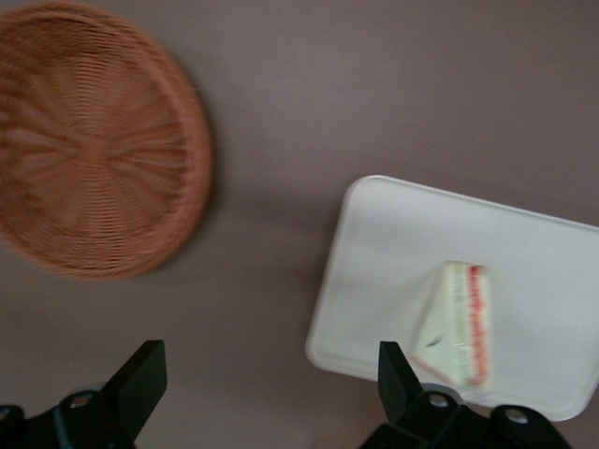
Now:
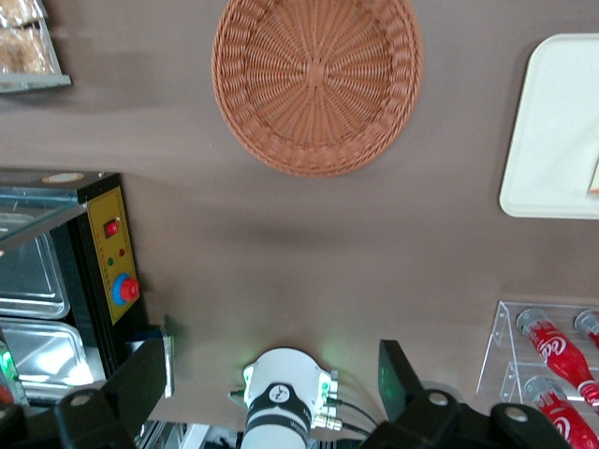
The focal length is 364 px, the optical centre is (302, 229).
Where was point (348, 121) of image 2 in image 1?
[134, 215]
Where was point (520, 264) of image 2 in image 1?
[333, 422]
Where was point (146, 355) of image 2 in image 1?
on the gripper
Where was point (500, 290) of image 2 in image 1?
[310, 448]
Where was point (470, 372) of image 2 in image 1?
out of view
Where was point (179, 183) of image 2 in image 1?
out of view
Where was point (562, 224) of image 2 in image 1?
hidden
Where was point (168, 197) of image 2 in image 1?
out of view
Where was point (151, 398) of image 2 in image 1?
on the gripper
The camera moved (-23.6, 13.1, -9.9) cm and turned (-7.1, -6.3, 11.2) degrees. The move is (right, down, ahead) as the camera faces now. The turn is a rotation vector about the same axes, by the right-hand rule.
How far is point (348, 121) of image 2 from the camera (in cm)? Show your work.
Same point in image 1: (134, 215)
Lens distortion: small
With the camera's turn undone = (134, 215) rotated by (7.1, 6.3, -11.2) degrees = (175, 199)
Parallax in x = 175 − 348 = -173 px
Pixels from centre = 175 − 302 = -127 px
Depth = (focal length × move right − pixels from centre × move ahead) / parallax = (364 × (-23.6) − (-127) × (-9.9)) / (-173) = (-8590.4 − 1257.3) / (-173) = -9847.7 / (-173) = 56.9 cm
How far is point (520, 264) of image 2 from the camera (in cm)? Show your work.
Same point in image 1: (333, 422)
Lens distortion: small
With the camera's turn undone = (333, 422) rotated by (7.1, 6.3, -11.2) degrees = (402, 358)
Parallax in x = 402 − 520 = -118 px
Pixels from centre = 402 − 302 = 100 px
Depth = (focal length × move right − pixels from centre × move ahead) / parallax = (364 × (-23.6) − 100 × (-9.9)) / (-118) = (-8590.4 − (-990)) / (-118) = -7600.4 / (-118) = 64.4 cm
